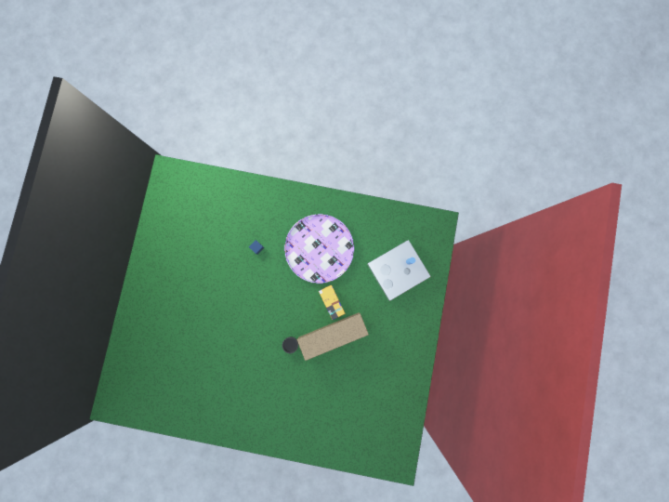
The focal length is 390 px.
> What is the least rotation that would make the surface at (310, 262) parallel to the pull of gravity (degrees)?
90
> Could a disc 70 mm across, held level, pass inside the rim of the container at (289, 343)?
No.
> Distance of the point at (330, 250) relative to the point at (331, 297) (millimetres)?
146
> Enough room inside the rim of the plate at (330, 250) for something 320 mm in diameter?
No.
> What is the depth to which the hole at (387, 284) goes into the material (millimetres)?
15
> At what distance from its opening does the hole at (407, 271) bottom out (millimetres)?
25
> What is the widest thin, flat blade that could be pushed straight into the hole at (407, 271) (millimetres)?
20
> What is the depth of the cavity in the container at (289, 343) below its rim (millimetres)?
18
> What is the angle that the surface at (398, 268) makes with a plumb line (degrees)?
90
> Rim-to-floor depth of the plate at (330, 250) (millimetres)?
14
